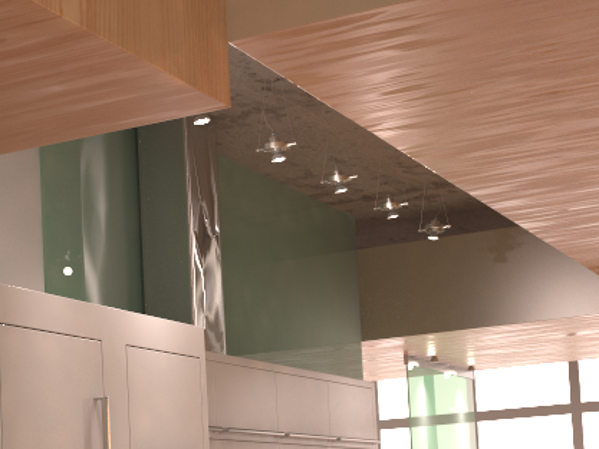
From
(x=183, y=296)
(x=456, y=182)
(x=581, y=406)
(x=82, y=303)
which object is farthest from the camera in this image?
(x=581, y=406)

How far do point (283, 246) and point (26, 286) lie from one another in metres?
2.23

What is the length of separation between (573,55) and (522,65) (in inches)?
5.9

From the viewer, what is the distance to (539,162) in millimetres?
4671

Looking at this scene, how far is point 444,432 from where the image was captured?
8.95m

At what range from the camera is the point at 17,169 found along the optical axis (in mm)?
5110

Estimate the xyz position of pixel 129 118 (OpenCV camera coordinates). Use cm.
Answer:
(-44, -27, 345)

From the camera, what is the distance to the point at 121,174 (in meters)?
5.72

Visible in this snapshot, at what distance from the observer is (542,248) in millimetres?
7365

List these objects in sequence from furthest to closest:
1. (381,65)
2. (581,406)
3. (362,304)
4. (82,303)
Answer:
(581,406), (362,304), (82,303), (381,65)

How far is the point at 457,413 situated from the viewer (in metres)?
9.25

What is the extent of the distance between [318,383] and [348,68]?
2.90 meters

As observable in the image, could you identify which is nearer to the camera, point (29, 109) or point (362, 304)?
point (29, 109)

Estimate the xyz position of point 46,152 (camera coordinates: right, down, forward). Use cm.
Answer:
(-101, -28, 527)

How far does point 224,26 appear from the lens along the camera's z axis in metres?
3.43

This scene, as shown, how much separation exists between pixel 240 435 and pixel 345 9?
2687 mm

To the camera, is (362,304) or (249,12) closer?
(249,12)

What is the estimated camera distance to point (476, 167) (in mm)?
4693

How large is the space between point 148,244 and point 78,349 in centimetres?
166

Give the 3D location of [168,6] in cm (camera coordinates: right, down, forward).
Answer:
(-31, -52, 319)

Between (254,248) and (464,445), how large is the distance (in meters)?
3.32

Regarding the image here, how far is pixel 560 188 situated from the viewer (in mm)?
5049

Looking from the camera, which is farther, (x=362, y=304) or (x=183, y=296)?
(x=362, y=304)
